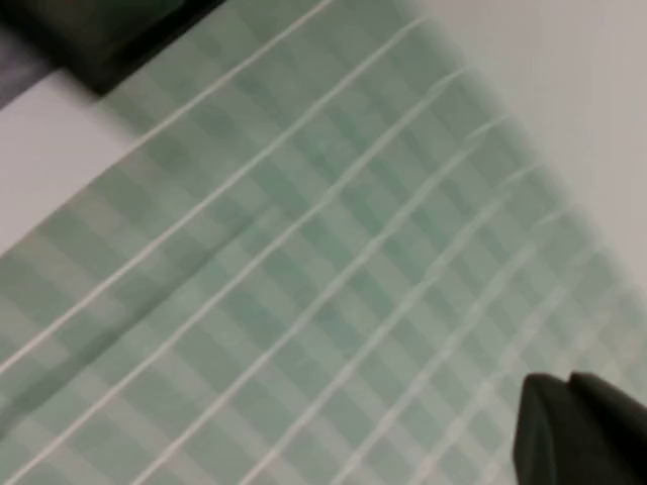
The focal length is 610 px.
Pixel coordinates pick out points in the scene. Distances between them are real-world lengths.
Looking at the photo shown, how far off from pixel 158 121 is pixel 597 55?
27.7 centimetres

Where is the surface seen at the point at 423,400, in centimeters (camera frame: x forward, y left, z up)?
(44.0, -7.7, -10.9)

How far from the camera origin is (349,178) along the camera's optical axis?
0.406 metres

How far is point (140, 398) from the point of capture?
35.0 centimetres

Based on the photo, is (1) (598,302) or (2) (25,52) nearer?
(2) (25,52)

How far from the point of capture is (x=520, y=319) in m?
0.477

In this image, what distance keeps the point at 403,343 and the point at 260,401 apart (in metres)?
0.111

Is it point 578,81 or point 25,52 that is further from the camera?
point 578,81

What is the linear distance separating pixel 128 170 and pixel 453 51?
24.7 cm

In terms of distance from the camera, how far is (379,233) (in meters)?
0.418

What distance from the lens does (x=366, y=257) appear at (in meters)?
0.414

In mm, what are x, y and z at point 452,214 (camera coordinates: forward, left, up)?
(445, -100, 25)

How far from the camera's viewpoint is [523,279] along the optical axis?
47.7 cm

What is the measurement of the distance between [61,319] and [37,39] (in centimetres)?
13.6

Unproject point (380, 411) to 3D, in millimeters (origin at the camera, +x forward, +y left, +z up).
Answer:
(424, -45, -113)

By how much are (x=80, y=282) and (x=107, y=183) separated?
0.178ft

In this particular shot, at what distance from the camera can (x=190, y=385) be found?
1.191 ft

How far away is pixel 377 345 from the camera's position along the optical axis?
0.421m

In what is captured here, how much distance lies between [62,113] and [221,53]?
0.350ft

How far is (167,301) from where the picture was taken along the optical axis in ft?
1.161
